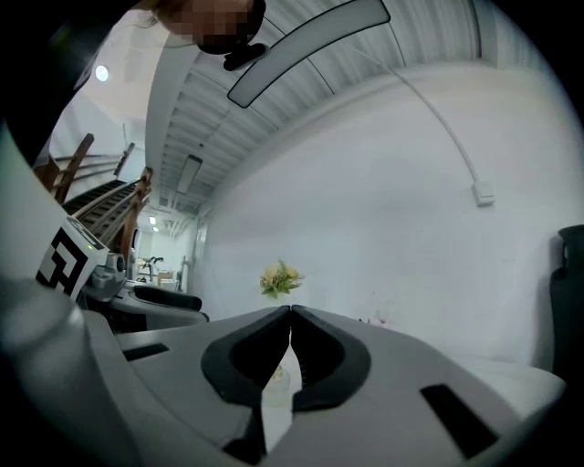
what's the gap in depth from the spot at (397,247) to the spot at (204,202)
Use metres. 2.26 meters
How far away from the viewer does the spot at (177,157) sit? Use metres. 1.56 meters
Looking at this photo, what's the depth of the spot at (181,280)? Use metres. 2.76 meters
